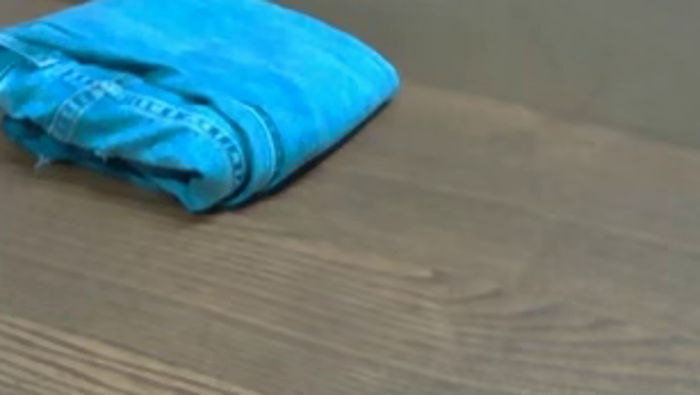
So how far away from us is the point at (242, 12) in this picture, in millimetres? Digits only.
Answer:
567
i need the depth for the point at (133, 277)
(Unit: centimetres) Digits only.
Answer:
38.3
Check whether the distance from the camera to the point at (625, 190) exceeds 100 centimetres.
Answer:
Nope.
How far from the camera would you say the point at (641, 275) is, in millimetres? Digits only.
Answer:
424
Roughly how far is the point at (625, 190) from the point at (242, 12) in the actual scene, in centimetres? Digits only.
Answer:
30.7
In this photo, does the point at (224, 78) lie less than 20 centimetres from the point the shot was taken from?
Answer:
Nope.
